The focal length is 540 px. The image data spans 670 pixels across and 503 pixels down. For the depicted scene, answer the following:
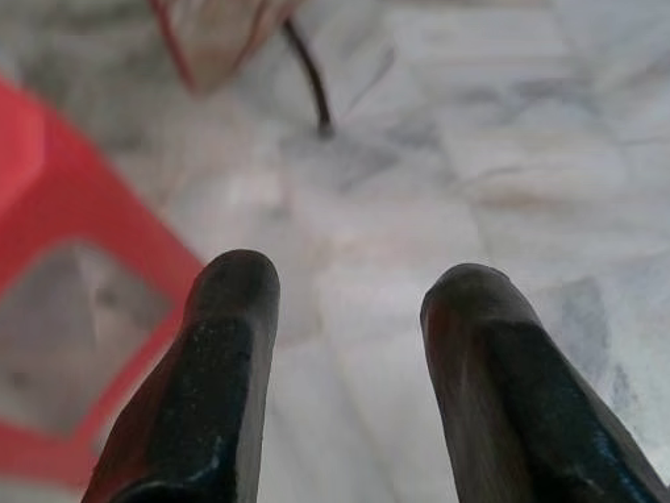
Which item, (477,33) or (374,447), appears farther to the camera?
(477,33)

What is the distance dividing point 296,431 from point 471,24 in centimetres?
79.8

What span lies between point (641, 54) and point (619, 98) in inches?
4.45

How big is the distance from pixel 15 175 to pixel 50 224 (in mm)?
48

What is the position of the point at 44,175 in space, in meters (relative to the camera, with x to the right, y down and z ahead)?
(-0.213, -0.056, 0.381)

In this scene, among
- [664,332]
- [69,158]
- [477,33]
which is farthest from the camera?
[477,33]

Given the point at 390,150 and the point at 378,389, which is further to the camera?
the point at 390,150

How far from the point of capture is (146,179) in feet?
2.878

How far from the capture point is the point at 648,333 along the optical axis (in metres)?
0.815

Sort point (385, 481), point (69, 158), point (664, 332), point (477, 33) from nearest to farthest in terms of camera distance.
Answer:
point (69, 158) < point (385, 481) < point (664, 332) < point (477, 33)

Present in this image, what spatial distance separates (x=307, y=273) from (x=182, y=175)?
271 mm

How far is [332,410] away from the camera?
0.748 m

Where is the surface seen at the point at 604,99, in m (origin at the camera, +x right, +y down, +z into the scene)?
(0.479, -0.270, 0.963)

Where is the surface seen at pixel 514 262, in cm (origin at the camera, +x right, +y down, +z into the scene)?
(28.2, 1.8, 84.7)

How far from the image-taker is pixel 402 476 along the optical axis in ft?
2.352

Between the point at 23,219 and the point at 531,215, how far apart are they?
742mm

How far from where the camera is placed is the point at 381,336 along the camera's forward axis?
2.604 ft

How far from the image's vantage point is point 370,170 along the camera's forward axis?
2.942ft

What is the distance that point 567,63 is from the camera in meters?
0.987

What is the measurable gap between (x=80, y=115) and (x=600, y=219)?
0.897 m

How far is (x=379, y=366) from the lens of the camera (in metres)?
0.775

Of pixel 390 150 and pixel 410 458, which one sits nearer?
pixel 410 458

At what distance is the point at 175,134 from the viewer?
0.907 meters
